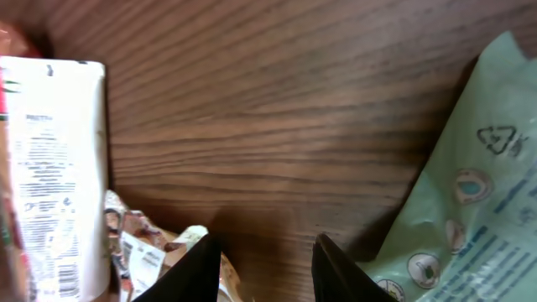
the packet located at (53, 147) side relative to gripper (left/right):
left
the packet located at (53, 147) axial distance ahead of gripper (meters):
0.102
